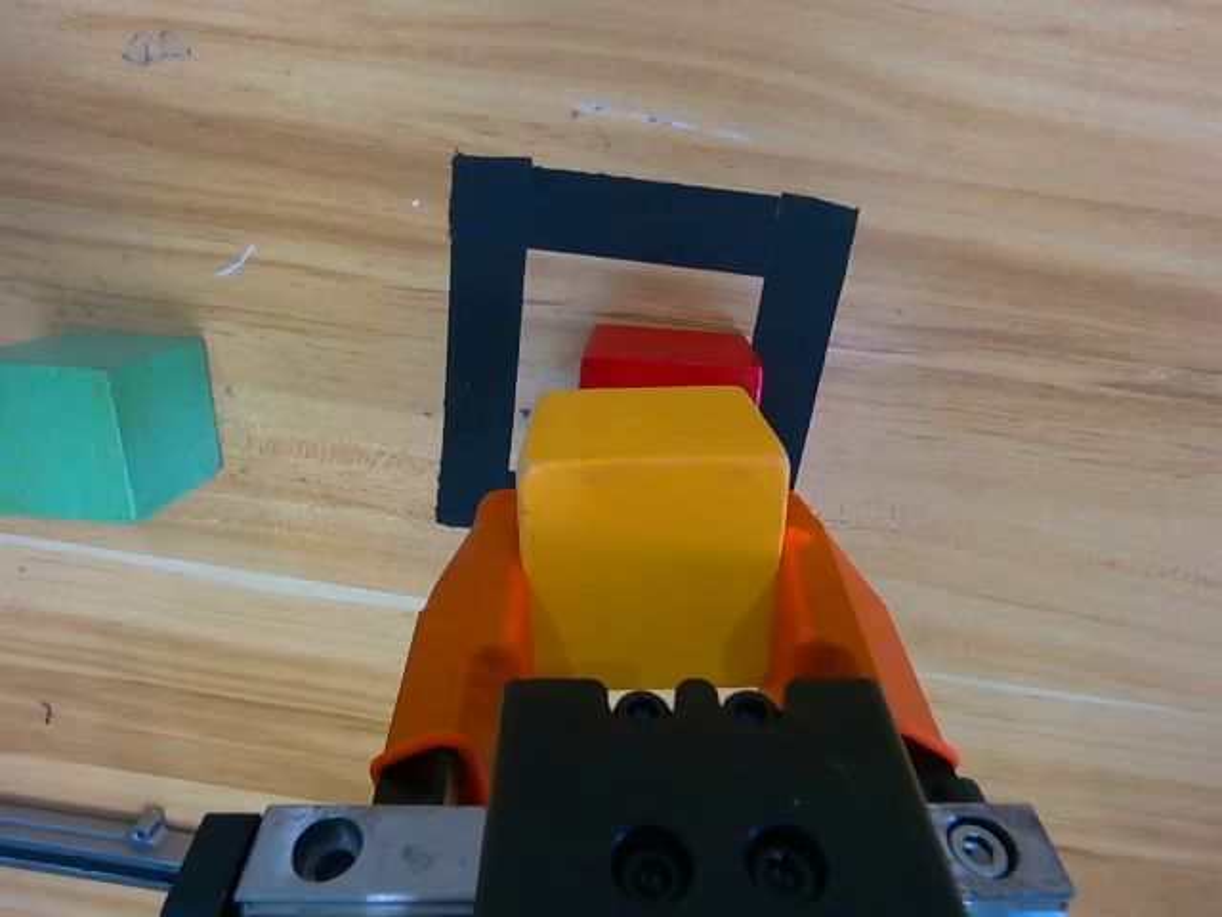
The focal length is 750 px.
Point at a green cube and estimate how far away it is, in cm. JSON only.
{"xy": [107, 419], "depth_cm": 17.7}
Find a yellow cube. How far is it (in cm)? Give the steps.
Pixel: (652, 488)
Endpoints: (520, 537), (781, 537)
Apparent size = 781 - 520 = 261 px
Real size ≈ 4.1 cm
Depth = focal length * real size / apparent size = 750 * 4.1 / 261 = 11.8 cm
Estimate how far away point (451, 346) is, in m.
0.206
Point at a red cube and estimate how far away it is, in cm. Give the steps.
Pixel: (625, 354)
Endpoints: (586, 353), (760, 370)
Apparent size = sqrt((760 - 586)^2 + (370 - 353)^2) = 175 px
Real size ≈ 3.9 cm
Depth = focal length * real size / apparent size = 750 * 3.9 / 175 = 16.7 cm
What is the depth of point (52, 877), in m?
0.294
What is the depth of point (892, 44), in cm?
17.2
